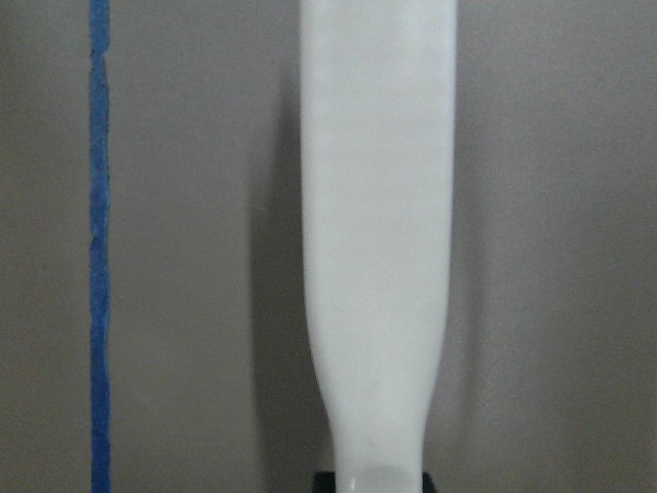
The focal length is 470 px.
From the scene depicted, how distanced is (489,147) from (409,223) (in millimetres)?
126

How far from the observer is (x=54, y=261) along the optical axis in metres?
0.232

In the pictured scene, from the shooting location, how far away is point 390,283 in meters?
0.116

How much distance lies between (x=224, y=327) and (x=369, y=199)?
0.461ft

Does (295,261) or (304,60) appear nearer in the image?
(304,60)

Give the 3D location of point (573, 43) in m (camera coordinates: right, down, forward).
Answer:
(0.112, -0.093, 0.218)

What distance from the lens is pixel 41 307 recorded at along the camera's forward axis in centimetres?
23.4

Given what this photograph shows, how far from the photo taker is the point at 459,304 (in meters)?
0.228

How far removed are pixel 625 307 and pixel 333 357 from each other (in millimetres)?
177

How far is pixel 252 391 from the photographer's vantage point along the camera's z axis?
0.764 feet

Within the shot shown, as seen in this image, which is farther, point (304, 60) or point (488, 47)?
point (488, 47)

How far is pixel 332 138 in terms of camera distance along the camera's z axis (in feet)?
0.378

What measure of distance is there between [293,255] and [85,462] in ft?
0.487

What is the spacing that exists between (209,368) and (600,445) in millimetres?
194

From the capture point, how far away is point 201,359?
0.233m

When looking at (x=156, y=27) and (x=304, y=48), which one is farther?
(x=156, y=27)

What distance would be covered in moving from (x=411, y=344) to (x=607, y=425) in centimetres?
17.2

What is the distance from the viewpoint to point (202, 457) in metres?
0.236

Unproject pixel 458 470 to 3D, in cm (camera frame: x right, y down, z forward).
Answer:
(6.3, 11.1, 23.3)

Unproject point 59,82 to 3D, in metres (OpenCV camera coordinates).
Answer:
(-0.129, -0.077, 0.226)

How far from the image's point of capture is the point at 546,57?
0.219 meters
